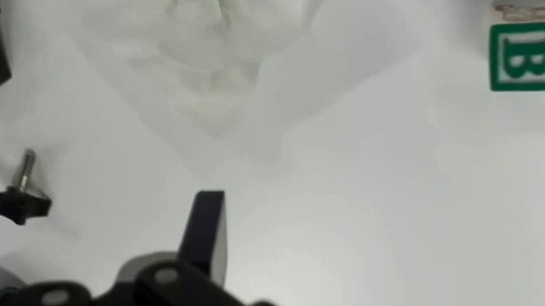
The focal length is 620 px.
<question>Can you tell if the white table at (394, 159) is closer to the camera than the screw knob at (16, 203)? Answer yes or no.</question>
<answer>Yes.</answer>
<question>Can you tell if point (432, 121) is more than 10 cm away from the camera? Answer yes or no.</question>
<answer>Yes.</answer>
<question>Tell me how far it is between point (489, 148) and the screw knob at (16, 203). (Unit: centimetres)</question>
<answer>Just about 29.2 cm.</answer>
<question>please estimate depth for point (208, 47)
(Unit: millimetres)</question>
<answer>Somewhere near 339 mm.</answer>
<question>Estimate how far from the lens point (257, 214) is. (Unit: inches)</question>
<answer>Somewhere near 15.4 in.</answer>
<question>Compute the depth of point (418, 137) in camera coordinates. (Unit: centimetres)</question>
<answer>Looks like 33.1 cm.</answer>
